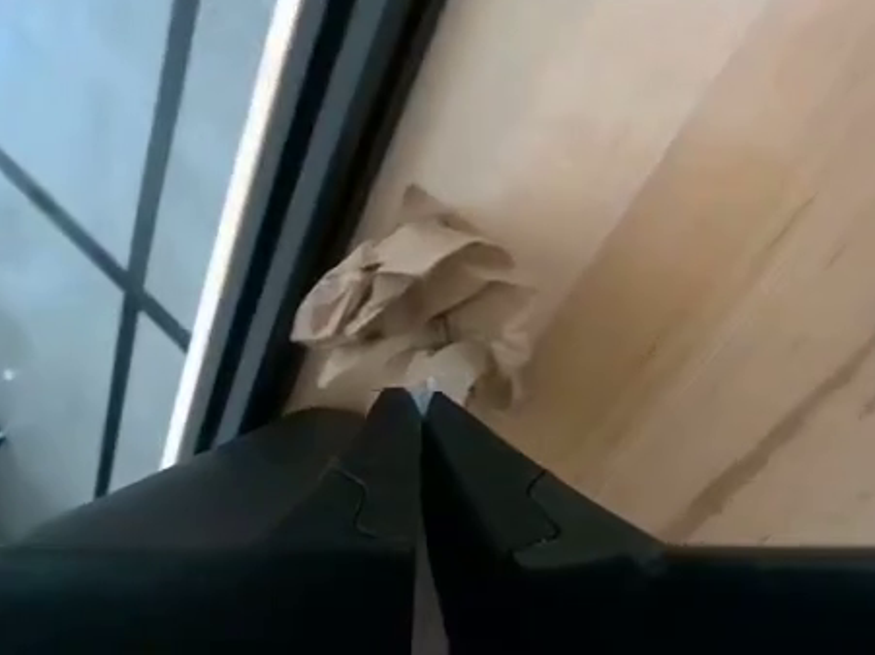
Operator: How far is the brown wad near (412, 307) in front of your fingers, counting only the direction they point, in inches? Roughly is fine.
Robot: Approx. 1 inch.
